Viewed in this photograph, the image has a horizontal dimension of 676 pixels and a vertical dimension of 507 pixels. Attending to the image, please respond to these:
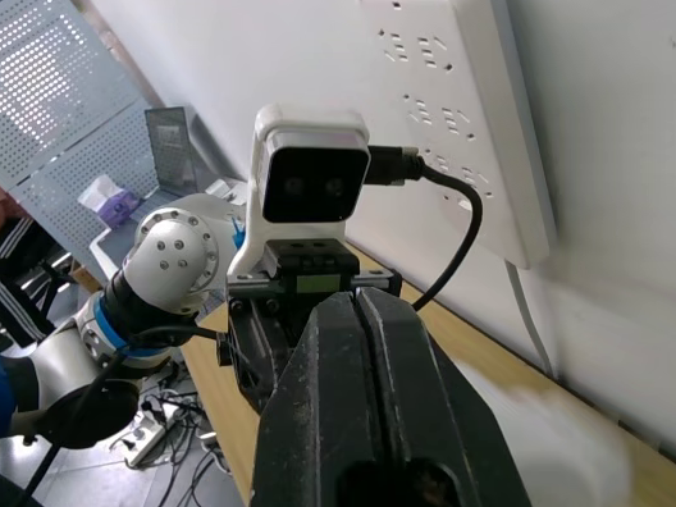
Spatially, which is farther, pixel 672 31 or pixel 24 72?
pixel 24 72

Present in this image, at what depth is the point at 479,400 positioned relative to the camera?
0.070 meters

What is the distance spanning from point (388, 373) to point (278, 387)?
0.016m

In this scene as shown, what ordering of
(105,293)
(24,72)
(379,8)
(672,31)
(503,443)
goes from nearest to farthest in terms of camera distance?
(503,443)
(672,31)
(379,8)
(105,293)
(24,72)

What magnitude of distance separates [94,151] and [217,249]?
1355mm

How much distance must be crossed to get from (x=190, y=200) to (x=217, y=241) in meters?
0.037

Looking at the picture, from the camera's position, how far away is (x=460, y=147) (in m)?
0.288

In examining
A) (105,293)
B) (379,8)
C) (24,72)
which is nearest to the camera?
(379,8)

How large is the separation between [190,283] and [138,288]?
0.033 meters

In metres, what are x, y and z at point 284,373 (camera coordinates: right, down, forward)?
(-0.008, 0.018, 0.074)

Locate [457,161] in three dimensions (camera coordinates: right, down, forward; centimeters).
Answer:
(7.1, -5.5, 30.2)

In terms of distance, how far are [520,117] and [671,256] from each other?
11.3 cm

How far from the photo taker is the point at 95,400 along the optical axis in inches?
13.14

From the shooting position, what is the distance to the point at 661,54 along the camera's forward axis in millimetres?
203

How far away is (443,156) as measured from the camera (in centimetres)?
31.3

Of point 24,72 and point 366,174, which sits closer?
point 366,174

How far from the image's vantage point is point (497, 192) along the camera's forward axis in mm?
289

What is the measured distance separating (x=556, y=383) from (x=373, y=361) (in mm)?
448

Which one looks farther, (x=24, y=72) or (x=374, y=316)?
(x=24, y=72)

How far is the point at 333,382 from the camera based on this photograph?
0.067m

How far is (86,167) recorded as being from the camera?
4.788ft

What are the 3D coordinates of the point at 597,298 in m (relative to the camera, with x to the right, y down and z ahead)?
(0.178, 0.031, 0.351)

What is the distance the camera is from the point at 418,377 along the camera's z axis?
69 millimetres
